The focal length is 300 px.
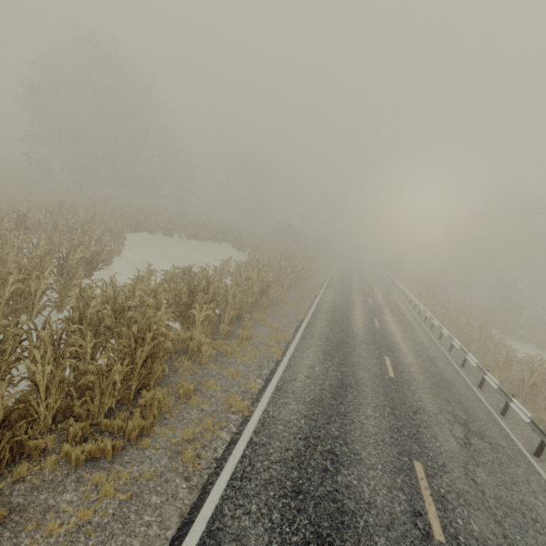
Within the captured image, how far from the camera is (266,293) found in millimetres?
15174

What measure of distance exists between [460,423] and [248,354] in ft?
21.8

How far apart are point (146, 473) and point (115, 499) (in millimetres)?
521

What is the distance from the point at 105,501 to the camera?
14.2 feet

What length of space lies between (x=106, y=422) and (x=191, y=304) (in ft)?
15.4

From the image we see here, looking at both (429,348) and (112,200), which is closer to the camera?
(429,348)

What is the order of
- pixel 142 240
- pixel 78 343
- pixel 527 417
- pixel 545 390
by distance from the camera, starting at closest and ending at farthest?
pixel 78 343
pixel 527 417
pixel 545 390
pixel 142 240

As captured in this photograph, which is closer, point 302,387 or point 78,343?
point 78,343

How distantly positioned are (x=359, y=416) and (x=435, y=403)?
3.58m

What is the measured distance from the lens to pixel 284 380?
8.44m

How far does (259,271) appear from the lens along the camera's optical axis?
15468 millimetres

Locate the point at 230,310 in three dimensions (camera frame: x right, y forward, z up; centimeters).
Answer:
(-162, 1145, -145)

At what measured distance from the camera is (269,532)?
4310 millimetres

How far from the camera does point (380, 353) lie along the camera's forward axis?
1241 cm

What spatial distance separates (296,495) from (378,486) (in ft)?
5.65

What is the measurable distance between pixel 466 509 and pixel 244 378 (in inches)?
214

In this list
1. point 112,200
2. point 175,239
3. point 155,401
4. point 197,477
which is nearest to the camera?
point 197,477

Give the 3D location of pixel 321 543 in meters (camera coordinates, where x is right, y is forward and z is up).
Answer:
(0.71, 4.33, -3.95)

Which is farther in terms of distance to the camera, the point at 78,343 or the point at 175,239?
the point at 175,239

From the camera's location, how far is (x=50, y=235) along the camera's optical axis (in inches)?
509

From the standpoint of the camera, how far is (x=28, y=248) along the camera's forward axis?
1092 centimetres
